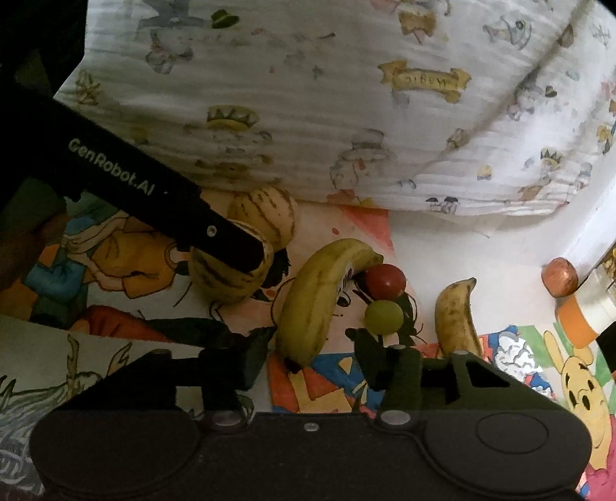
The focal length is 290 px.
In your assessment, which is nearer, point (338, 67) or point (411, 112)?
point (338, 67)

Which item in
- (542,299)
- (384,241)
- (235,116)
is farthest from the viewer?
(542,299)

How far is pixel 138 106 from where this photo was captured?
15.9 centimetres

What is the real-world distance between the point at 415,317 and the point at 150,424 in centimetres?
21.4

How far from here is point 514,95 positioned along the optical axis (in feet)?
0.563

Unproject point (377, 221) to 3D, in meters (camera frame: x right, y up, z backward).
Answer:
(0.066, 0.044, -0.281)

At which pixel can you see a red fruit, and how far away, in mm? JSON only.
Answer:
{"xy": [385, 281], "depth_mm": 211}

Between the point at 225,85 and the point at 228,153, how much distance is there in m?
0.053

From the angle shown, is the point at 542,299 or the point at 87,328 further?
the point at 542,299

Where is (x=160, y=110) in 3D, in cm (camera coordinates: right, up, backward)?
(-10.8, 11.1, -16.4)

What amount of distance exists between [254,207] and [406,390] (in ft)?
0.498

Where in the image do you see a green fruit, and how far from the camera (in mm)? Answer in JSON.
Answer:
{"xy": [383, 316], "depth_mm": 194}

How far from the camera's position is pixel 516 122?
0.196 m

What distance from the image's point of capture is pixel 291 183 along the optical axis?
22.9cm

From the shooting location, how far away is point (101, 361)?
12.2 centimetres

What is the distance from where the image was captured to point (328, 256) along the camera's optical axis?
7.76 inches

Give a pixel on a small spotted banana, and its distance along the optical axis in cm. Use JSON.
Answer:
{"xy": [456, 316], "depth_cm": 20.6}

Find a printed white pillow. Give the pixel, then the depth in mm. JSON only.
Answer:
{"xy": [346, 115], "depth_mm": 185}

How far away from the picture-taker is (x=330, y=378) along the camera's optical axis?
16.6cm

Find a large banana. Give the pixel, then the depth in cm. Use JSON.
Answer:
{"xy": [320, 297], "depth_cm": 17.0}

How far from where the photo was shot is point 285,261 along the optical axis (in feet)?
0.737

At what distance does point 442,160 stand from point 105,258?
283mm

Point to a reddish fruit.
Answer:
(560,276)
